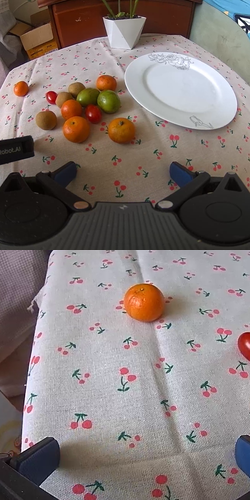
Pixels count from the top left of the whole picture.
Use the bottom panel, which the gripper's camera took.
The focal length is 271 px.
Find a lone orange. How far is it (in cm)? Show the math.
Pixel: (143, 302)
Opposite edges: (123, 302), (165, 302)
Size in pixels = 165 − 123 = 42 px
Real size ≈ 3.3 cm
Depth = focal length × real size / size in pixels = 271 × 3.3 / 42 = 21.3 cm
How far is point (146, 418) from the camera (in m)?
0.16
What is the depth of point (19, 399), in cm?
54.4
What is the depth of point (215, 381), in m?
0.18
